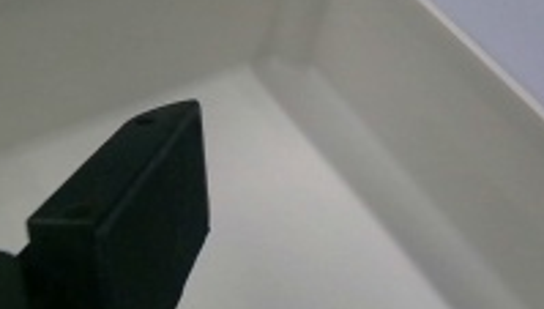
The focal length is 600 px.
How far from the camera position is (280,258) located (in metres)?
0.25

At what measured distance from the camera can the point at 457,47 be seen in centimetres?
22.5

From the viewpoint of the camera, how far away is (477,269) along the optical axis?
25.6cm

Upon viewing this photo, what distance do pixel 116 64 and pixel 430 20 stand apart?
130 mm

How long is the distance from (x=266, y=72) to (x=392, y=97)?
69 mm

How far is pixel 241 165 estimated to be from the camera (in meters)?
0.27

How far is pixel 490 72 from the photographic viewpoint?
217 millimetres

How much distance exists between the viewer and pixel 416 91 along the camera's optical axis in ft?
0.83

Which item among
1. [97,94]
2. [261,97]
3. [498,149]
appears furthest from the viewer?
[261,97]

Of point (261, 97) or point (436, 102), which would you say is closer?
point (436, 102)

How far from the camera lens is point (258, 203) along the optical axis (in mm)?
262

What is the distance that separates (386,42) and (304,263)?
10.1cm

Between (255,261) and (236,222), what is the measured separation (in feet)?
0.06

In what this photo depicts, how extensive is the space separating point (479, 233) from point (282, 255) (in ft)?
0.28

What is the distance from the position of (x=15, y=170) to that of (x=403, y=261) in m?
0.16

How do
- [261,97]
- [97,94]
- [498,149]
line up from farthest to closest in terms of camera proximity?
[261,97] → [97,94] → [498,149]

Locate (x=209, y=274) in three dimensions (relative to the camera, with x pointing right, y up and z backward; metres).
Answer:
(-0.023, -0.046, -0.241)

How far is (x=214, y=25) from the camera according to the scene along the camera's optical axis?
0.879 feet

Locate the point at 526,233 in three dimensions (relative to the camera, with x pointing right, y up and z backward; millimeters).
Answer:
(102, -32, -230)

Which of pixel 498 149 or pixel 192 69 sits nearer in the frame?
pixel 498 149

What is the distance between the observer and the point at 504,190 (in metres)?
0.23

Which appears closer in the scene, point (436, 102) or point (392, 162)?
point (436, 102)

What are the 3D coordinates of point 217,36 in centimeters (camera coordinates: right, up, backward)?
(-2.4, 5.4, -27.4)
